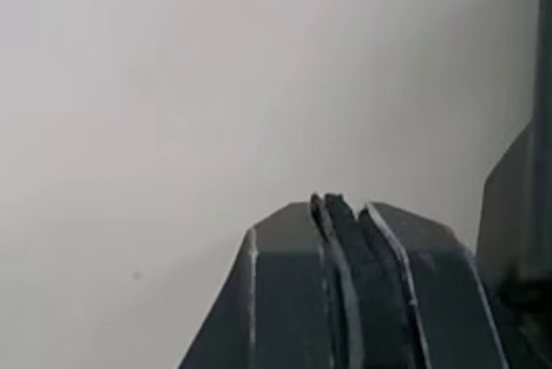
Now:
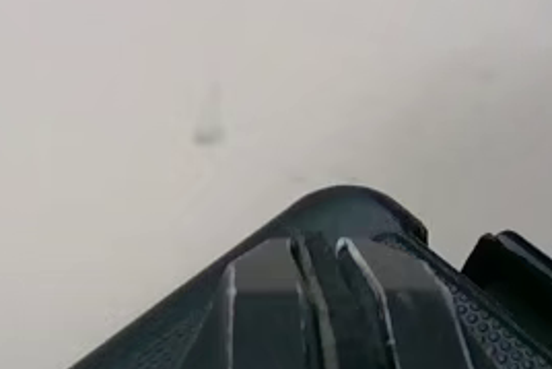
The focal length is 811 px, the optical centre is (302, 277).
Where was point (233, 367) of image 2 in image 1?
on the gripper
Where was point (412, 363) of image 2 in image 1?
on the gripper
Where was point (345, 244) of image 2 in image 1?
on the gripper
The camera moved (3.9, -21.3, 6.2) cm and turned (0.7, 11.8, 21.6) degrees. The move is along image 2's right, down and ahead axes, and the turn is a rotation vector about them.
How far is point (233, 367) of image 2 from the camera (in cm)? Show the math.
Same point in image 1: it moves with the camera, so can't triangulate
Estimated depth ≈ 6.5 cm
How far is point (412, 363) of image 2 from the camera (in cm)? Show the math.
Same point in image 1: it moves with the camera, so can't triangulate
Estimated depth ≈ 6.7 cm
